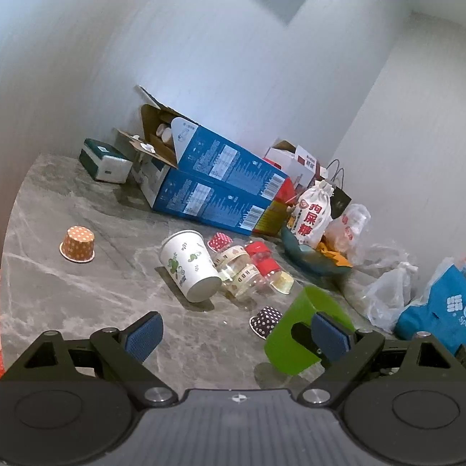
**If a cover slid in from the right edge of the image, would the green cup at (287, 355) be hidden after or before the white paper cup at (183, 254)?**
before

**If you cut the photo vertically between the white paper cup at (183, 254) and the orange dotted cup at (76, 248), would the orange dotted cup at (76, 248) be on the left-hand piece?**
yes

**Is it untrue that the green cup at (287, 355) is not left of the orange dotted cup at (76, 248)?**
no

